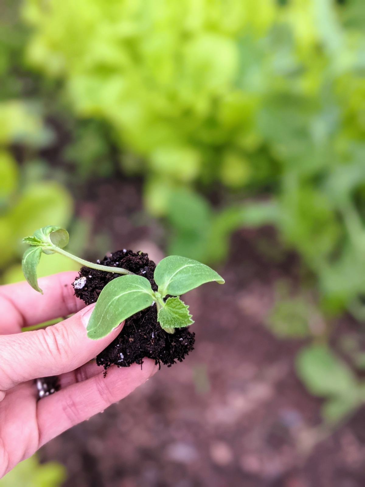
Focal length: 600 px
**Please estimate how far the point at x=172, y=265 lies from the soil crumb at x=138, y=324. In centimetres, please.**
4.1 centimetres

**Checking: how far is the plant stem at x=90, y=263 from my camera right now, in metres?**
0.285 metres

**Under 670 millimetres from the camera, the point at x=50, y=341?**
yep

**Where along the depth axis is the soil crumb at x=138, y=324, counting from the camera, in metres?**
0.303 metres

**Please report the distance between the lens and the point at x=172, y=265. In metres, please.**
0.282 metres

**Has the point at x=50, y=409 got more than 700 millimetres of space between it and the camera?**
nope

